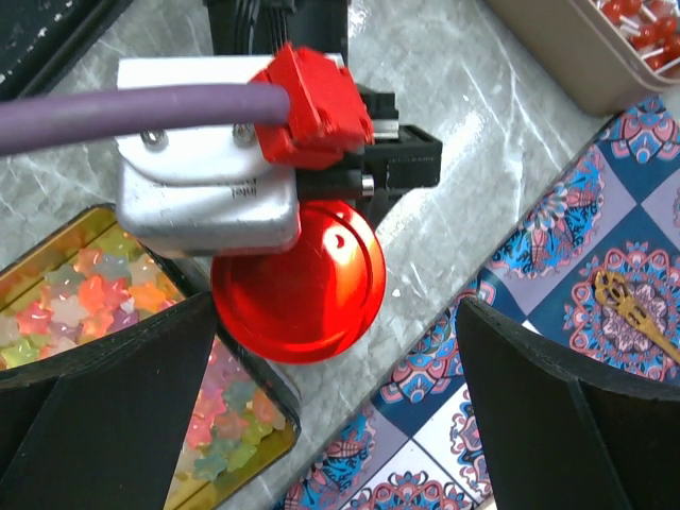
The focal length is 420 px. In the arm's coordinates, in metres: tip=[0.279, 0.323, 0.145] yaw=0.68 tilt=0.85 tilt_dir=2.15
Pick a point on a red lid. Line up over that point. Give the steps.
Red lid: pixel (299, 305)
Spot straight below the gripper: (333, 305)
Offset right in the image ≈ -0.012 m
Offset up in the image ≈ 0.001 m
Image right, in the arm's axes = (cos(yaw), sin(yaw)) = (cos(0.68), sin(0.68)) = (0.778, 0.629)
Image up, in the arm's axes = (-sin(yaw), cos(yaw)) = (-0.629, 0.778)
Move = offset right × image right + offset up × image up = -0.012 × (0.778, 0.629) + 0.001 × (-0.629, 0.778) = (-0.010, -0.007) m
Goal = tip + move = (0.279, 0.323) + (-0.010, -0.007) = (0.269, 0.316) m
Length of the move = √((-0.010)² + (-0.007)²) = 0.012 m
Lined up to begin with (within 0.02 m)? 0.012 < 0.02, so yes
